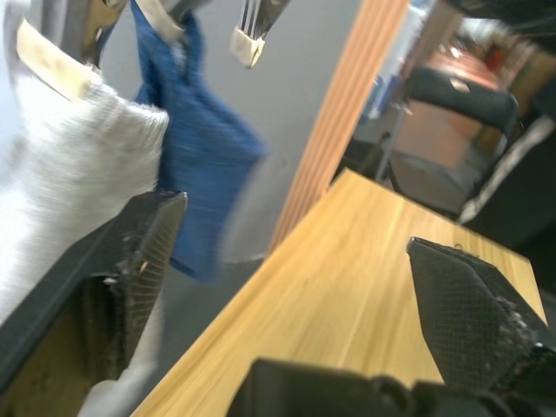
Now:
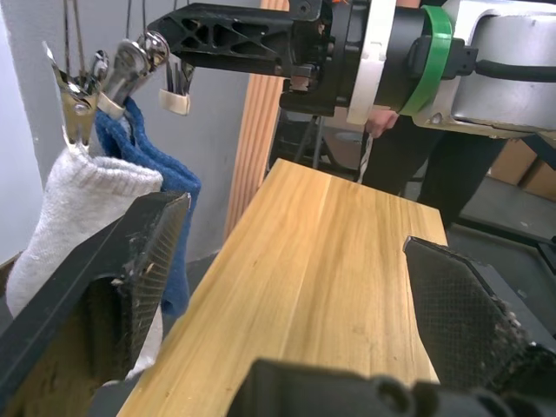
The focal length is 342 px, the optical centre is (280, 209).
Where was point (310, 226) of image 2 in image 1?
[375, 251]
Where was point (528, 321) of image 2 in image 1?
on the gripper
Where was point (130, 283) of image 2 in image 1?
on the gripper
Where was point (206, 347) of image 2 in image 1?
[234, 374]
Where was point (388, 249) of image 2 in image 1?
hidden
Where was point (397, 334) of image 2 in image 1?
hidden
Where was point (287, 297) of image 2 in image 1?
[339, 332]
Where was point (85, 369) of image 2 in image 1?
on the gripper
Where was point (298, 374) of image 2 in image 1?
on the gripper
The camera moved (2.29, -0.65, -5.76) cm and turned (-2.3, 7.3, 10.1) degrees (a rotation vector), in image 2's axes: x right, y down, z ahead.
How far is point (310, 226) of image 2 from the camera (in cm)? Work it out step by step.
Same point in image 1: (375, 251)
Lens distortion: small
With the camera's turn undone = (375, 251) rotated by (2.3, -7.3, -10.1) degrees = (334, 223)
Disparity in x = 334 - 310 = 24 px
Pixels from centre = 334 - 280 = 54 px
Depth = (focal length * move right - pixels from centre * move ahead) / disparity = (342 * 2.29 - 54 * (-5.76)) / 24 = (783.18 - (-311.04)) / 24 = 1094.22 / 24 = 45.6 cm
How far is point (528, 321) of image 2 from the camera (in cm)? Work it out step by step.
Same point in image 1: it moves with the camera, so can't triangulate
Depth ≈ 6.1 cm
